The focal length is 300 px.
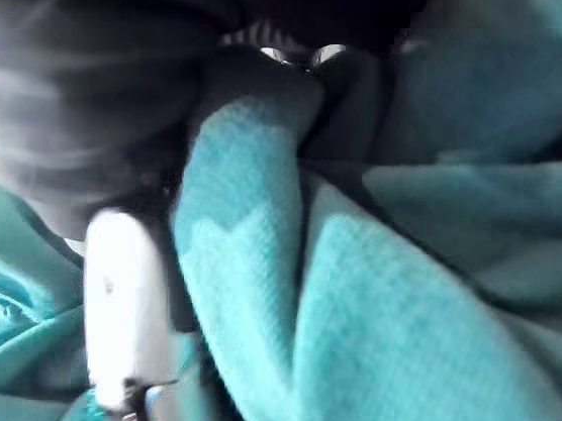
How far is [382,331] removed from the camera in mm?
36

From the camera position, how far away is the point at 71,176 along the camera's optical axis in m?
0.070

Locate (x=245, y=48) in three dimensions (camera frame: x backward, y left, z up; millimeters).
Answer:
(-64, 8, 34)

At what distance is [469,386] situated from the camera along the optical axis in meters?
0.031

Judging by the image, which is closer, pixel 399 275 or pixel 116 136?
pixel 399 275

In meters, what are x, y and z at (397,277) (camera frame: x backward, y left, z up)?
(-0.038, -0.014, -0.008)

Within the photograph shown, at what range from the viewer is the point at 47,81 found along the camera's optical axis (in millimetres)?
59

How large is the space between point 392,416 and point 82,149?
7.3cm

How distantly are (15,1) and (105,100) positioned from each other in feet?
0.070

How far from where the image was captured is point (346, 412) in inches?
1.34

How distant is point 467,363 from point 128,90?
0.074 metres

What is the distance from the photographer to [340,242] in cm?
4.3

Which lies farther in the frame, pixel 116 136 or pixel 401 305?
pixel 116 136

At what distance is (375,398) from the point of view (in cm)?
3.4

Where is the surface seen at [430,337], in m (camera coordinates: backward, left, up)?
(-0.035, -0.016, -0.014)

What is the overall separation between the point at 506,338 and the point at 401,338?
0.011 meters

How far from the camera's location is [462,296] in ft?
0.122

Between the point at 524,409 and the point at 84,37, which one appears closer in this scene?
the point at 524,409

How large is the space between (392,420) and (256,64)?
61 millimetres

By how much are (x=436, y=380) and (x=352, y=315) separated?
0.034 feet

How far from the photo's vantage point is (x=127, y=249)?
0.053m
